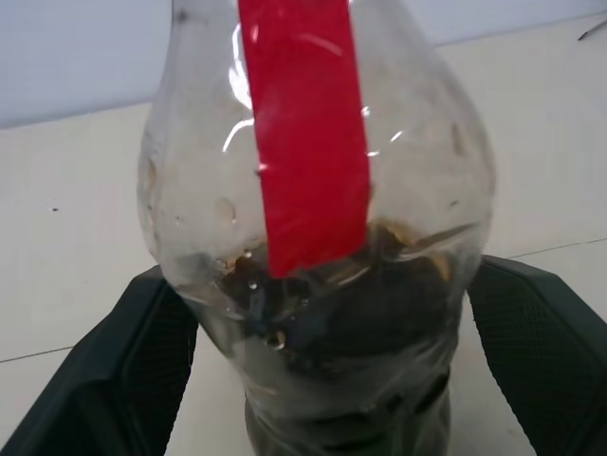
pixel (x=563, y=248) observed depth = 0.18m
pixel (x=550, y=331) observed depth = 0.07m
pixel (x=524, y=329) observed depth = 0.07m
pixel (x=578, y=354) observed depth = 0.06m
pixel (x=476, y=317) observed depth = 0.09m
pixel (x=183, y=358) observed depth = 0.08m
